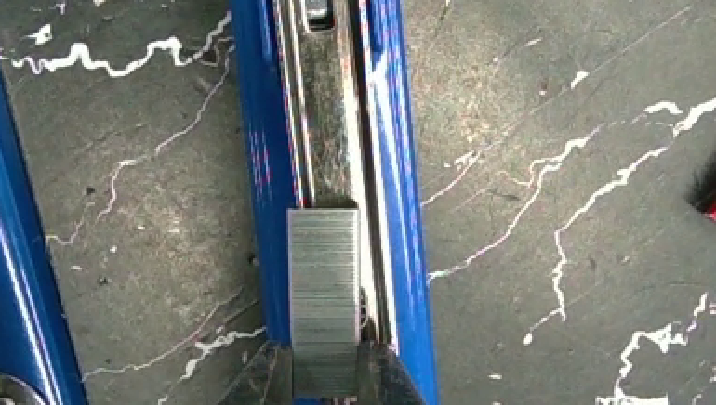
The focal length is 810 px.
Taking 400 millimeters as the threshold, is the spot at pixel (168, 326) beyond it from the camera? Answer yes or no. No
the depth at the spot at pixel (545, 270)? A rough figure will do. Answer in a sentence. It's 180 millimeters away.
Has the spot at pixel (529, 34) got more than 300 millimeters of space between it and the camera? Answer yes or no. No
Please tell me the depth of the spot at pixel (185, 387) as seen from the camera. A rough figure will do. Tell me briefly. About 181 millimeters.
What's the distance to the spot at pixel (192, 23) from the camera position? A rough figure will do. Answer in a sentence. That's 166 millimeters.
Tell me if the spot at pixel (419, 197) is nearer to the camera than 110 millimeters. Answer yes or no. No
Find the distance between the spot at pixel (235, 218) and the camera. A rough figure will do. Tell me briefly. Roughly 174 millimeters from the viewpoint.
